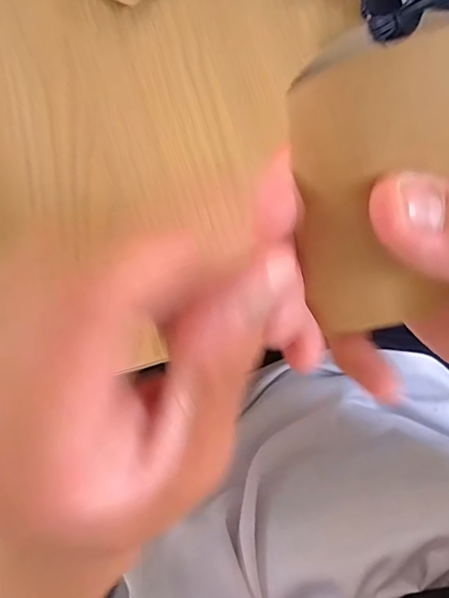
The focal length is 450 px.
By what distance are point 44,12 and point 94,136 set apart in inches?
3.77

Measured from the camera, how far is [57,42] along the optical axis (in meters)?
0.29

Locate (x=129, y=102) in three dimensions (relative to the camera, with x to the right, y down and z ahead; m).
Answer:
(-0.061, -0.127, 0.286)

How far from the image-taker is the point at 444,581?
32.5cm

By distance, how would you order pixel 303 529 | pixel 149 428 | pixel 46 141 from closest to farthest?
pixel 149 428 → pixel 46 141 → pixel 303 529

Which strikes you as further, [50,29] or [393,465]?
[393,465]

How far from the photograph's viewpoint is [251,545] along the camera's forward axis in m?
0.35

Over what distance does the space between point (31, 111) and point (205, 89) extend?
0.11 meters

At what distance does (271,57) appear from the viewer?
29.1 centimetres

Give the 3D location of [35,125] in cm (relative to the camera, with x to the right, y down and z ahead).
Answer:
(-12.0, -11.0, 28.3)

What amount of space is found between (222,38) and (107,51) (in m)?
0.08

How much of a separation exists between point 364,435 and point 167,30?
1.129 ft

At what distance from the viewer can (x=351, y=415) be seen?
40.0 cm

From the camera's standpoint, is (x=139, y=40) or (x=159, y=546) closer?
(x=139, y=40)

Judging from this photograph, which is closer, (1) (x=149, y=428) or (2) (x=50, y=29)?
(1) (x=149, y=428)

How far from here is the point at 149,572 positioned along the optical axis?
0.38 m

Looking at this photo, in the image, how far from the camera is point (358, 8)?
11.53 inches

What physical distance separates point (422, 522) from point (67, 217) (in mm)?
322

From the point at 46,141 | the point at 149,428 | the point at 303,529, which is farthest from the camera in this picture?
the point at 303,529

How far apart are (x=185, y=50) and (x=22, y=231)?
0.16 meters

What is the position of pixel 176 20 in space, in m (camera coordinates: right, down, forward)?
(-0.032, -0.186, 0.294)

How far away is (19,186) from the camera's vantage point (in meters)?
0.28

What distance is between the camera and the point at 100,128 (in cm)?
28.4
